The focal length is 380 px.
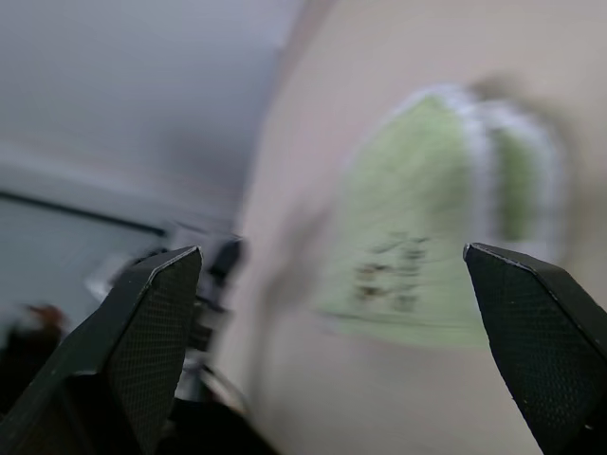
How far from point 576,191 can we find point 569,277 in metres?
0.085

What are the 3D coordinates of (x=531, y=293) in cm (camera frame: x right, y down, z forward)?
(4.6, 1.3, 7.4)

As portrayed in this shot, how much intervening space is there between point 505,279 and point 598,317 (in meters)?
0.021

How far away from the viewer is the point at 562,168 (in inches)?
5.65

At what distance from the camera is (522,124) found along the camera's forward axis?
161 mm

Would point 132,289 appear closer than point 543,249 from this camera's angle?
Yes

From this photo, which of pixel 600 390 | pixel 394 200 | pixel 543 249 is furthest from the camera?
pixel 394 200

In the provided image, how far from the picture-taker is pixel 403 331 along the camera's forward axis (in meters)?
0.187

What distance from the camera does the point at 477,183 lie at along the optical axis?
0.501ft

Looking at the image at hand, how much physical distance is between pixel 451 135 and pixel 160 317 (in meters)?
0.149

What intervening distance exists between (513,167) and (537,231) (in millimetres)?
29

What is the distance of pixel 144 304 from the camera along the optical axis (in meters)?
0.067

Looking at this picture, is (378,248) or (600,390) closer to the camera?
(600,390)

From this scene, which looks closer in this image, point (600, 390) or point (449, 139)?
point (600, 390)

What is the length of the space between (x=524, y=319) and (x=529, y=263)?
0.012 m

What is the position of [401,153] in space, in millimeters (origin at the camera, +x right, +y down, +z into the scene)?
(58, -41, 210)

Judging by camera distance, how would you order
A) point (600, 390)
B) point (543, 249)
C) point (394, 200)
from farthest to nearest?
point (394, 200) → point (543, 249) → point (600, 390)

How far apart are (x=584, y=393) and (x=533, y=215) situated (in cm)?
10.5

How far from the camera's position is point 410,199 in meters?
0.198

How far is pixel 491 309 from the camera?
8.9cm

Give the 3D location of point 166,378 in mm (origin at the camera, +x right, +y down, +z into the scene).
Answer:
(-27, 31, 74)

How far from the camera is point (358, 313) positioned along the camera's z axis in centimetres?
22.6

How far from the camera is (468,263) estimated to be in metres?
0.100
